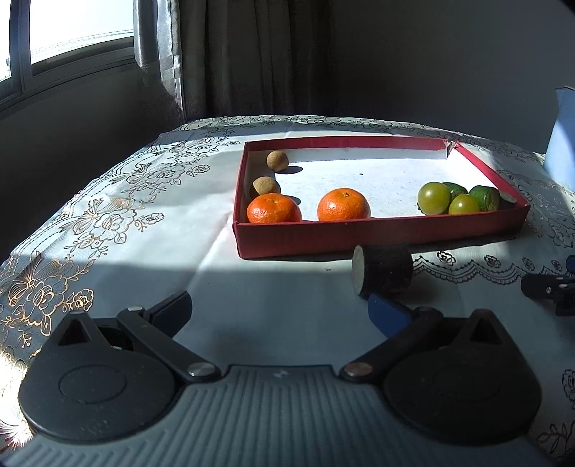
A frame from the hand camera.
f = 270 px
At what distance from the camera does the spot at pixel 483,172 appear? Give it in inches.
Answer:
Around 11.0 inches.
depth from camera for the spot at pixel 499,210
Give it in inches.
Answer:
Somewhere near 7.5 inches.
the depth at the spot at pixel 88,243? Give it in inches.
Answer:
The camera is 9.0 inches from the spot at pixel 88,243.
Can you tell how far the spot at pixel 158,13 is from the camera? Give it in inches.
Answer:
It's roughly 19.4 inches from the lens.
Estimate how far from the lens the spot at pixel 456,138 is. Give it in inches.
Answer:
About 19.4 inches.
